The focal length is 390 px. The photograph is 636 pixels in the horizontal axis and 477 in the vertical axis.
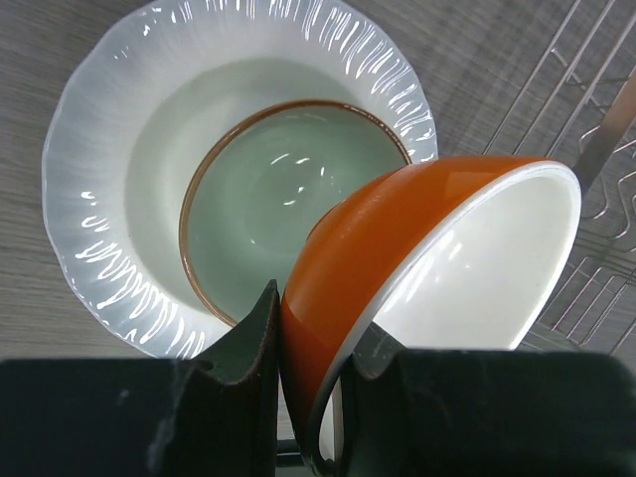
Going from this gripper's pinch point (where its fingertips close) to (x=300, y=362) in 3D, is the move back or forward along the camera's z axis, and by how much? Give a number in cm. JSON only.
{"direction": "back", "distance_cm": 5.4}

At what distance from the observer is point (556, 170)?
10.7 cm

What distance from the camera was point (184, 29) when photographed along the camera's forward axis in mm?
161

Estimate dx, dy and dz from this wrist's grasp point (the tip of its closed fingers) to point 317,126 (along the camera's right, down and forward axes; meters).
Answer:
(0.003, -0.072, 0.036)

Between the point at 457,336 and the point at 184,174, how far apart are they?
15.7 cm

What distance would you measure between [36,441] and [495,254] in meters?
0.152

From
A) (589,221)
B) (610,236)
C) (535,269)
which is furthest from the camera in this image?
(610,236)

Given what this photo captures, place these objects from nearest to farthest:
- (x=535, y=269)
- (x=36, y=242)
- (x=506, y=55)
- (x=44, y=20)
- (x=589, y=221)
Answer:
1. (x=535, y=269)
2. (x=44, y=20)
3. (x=36, y=242)
4. (x=506, y=55)
5. (x=589, y=221)

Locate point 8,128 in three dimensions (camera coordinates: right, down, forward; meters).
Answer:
(-0.146, -0.053, 0.181)

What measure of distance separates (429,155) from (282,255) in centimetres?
10.7

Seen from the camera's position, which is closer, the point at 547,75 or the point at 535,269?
the point at 535,269

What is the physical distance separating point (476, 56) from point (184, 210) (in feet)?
0.746

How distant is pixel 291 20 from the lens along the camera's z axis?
0.585 ft

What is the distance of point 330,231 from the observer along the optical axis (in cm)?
10.6

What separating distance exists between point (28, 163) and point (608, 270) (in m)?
0.540

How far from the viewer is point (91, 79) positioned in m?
0.153

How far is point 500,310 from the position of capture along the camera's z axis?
0.158m

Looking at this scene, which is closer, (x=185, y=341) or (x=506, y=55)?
(x=185, y=341)

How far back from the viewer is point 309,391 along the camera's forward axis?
91 millimetres

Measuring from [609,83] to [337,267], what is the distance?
0.368 meters

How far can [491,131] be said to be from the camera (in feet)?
0.974

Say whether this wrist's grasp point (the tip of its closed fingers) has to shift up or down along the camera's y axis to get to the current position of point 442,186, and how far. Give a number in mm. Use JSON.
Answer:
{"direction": "up", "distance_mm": 31}

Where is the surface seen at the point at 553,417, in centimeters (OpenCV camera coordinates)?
(1.9, 1.4, 3.1)

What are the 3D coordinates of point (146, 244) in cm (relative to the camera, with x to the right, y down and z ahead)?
(-8.8, 0.2, 19.8)

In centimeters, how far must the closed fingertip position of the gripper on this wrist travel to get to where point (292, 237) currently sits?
9.1

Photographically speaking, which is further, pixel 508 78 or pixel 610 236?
pixel 610 236

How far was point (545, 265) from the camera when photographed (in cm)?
14.6
